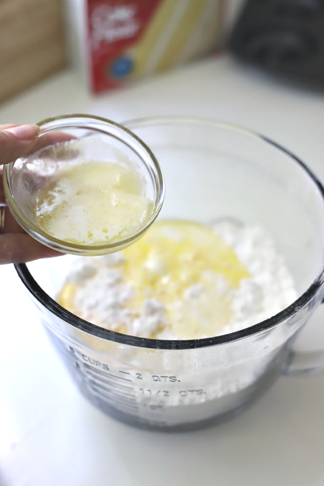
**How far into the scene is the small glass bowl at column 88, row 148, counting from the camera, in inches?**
Looks like 17.5 inches.

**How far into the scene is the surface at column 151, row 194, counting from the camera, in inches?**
Looks like 16.6 inches.

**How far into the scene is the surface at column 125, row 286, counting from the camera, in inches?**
Looks like 19.0 inches.

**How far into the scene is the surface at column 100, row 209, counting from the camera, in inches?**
Looks like 16.0 inches.

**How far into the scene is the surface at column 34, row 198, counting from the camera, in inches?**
Looks like 16.1 inches.

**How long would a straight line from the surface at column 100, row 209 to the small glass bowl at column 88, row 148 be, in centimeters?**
It comes to 5.4 centimeters.

